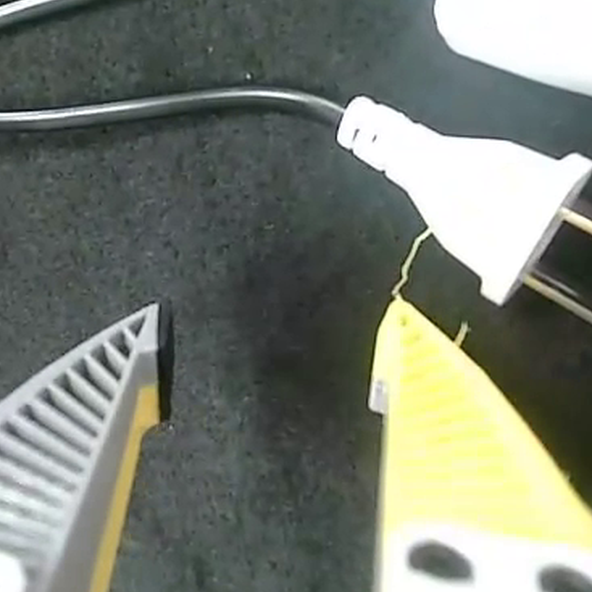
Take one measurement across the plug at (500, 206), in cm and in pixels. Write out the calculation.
Actual size ≈ 2.2 cm
Edge pixels: (480, 281), (517, 144)
Size in pixels = √((517 - 480)² + (281 - 144)²) = 142 px
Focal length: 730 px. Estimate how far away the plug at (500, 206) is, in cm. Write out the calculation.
Depth = focal length · actual size / size in pixels = 730 · 2.2 / 142 = 11.3 cm
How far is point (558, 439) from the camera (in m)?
0.120
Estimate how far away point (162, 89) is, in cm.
14.6
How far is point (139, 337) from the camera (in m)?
0.113
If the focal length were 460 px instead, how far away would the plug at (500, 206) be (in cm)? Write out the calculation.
Depth = focal length · actual size / size in pixels = 460 · 2.2 / 142 = 7.1 cm
